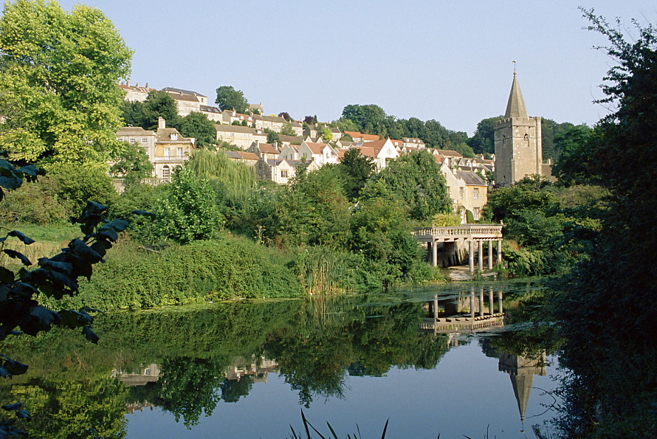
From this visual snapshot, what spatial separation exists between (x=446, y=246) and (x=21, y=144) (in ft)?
79.3

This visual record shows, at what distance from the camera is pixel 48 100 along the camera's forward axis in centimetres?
3122

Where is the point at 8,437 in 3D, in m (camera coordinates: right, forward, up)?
(-1.91, 3.70, -1.30)

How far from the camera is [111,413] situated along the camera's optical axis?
1086 centimetres

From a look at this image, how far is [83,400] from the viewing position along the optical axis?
1157 cm

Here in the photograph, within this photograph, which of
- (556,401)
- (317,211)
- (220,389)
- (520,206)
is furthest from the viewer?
(520,206)

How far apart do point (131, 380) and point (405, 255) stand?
19.5m

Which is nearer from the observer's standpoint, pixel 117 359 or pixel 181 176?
pixel 117 359

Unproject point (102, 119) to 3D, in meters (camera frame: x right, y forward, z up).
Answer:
(-11.92, 32.71, 5.25)

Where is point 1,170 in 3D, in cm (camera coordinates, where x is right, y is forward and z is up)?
(-178, 338, 26)

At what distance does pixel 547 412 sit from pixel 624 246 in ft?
10.0

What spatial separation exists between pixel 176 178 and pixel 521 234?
21071mm

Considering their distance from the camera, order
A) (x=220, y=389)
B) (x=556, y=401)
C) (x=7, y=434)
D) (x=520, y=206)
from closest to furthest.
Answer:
1. (x=7, y=434)
2. (x=556, y=401)
3. (x=220, y=389)
4. (x=520, y=206)

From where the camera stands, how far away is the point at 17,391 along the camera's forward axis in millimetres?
12084

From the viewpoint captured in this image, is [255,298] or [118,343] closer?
[118,343]

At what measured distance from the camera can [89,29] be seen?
32883mm

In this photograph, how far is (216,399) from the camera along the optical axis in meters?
12.0

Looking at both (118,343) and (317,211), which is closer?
(118,343)

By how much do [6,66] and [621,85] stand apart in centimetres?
3443

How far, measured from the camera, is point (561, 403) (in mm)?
10492

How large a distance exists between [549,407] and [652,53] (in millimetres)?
5861

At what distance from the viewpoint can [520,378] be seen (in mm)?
12851

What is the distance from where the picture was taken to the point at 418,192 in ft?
134
